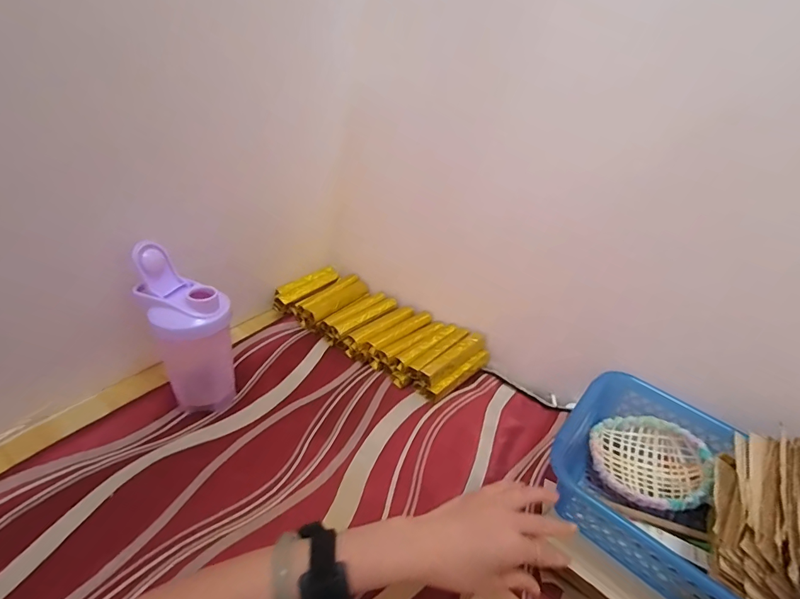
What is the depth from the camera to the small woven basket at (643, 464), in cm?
50.4
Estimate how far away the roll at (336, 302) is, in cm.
73.6
